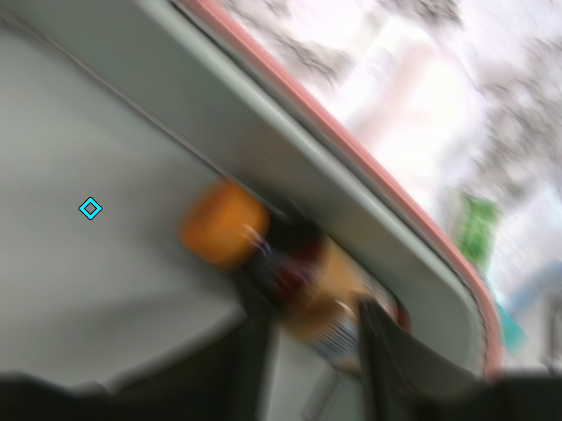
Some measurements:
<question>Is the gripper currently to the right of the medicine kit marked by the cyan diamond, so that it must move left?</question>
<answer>yes</answer>
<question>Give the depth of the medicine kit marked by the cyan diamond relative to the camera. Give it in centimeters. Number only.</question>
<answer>14.6</answer>
